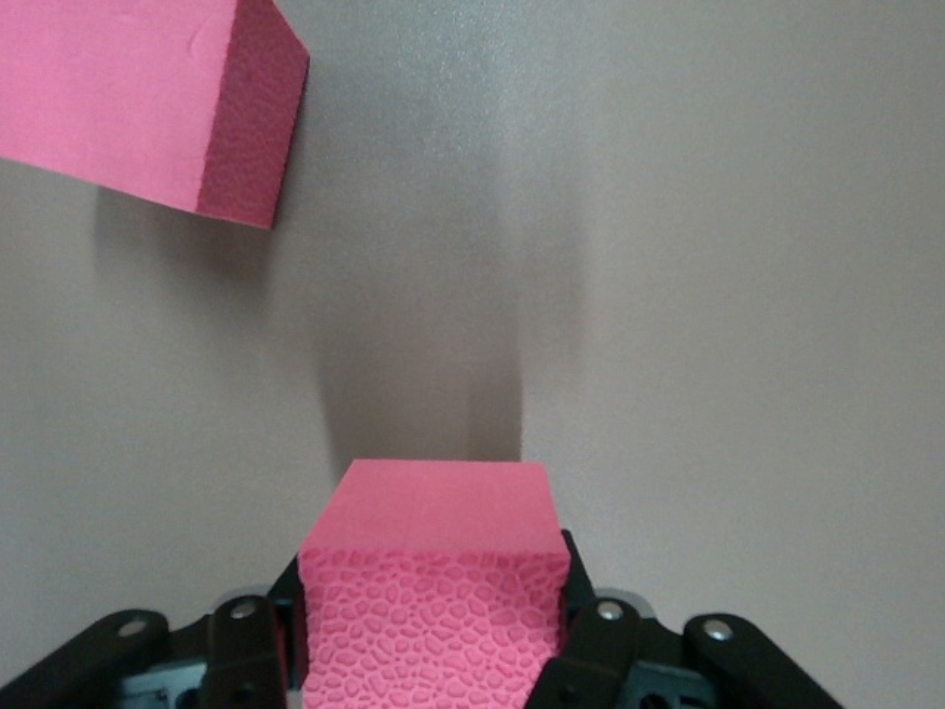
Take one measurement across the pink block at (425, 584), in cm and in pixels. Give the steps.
Physical size ≈ 5.5 cm
Opposite edges: (304, 584), (561, 584)
Apparent size = 561 − 304 = 257 px
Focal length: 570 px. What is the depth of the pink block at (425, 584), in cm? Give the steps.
Distance from the camera = focal length × physical size ÷ apparent size = 570 × 5.5 ÷ 257 = 12.2 cm
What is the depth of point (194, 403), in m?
0.202
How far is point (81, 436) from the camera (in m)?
0.201
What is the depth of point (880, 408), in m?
0.214
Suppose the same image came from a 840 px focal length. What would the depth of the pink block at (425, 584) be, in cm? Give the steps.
Distance from the camera = focal length × physical size ÷ apparent size = 840 × 5.5 ÷ 257 = 18.0 cm
